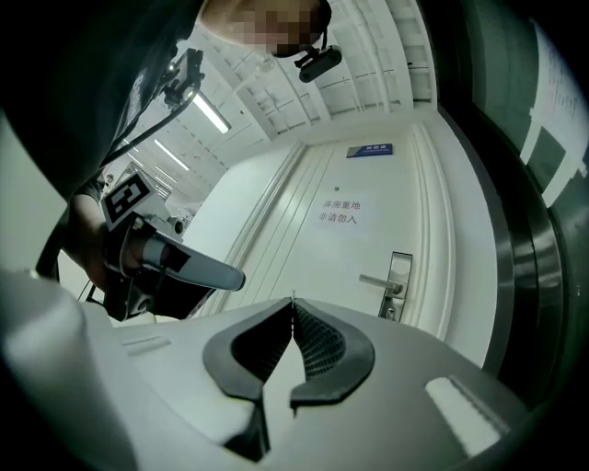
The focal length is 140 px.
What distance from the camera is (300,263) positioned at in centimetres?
63.4

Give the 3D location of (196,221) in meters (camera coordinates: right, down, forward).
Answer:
(-1.333, -0.143, 1.624)

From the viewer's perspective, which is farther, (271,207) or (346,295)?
(271,207)

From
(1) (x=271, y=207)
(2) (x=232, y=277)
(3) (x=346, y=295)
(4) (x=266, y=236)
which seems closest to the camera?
(2) (x=232, y=277)

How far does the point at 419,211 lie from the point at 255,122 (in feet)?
6.63

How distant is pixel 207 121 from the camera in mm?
1818

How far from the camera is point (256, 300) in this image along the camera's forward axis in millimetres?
650

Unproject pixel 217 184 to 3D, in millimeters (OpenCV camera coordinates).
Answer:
(-1213, -736, 1922)

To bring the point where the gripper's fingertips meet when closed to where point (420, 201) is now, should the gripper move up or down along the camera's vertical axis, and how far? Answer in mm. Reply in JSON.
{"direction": "up", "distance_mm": 182}

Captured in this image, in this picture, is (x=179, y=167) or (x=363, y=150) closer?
(x=363, y=150)

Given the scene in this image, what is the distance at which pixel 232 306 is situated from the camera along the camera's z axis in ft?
2.31

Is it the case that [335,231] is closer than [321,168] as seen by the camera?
Yes

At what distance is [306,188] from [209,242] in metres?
0.95

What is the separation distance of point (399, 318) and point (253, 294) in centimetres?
64.9

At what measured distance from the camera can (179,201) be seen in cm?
428.5

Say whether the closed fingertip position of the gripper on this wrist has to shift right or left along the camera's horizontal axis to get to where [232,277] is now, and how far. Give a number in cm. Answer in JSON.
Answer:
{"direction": "left", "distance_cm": 6.5}

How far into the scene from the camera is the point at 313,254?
62.5cm

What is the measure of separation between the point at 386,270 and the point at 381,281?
0.231ft

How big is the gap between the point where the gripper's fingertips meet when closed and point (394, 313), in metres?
0.46

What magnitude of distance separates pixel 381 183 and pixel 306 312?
2.434ft

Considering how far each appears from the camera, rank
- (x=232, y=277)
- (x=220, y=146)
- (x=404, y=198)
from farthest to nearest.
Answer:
(x=220, y=146), (x=404, y=198), (x=232, y=277)

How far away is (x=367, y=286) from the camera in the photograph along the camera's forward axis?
1.464 feet

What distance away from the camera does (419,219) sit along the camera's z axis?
0.43 m

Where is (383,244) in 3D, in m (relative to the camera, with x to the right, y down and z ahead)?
(0.340, 0.048, 0.488)

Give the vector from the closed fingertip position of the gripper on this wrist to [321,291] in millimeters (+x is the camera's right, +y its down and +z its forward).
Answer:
(109, 184, 417)

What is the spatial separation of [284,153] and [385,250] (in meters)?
1.23

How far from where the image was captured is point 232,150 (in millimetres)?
2390
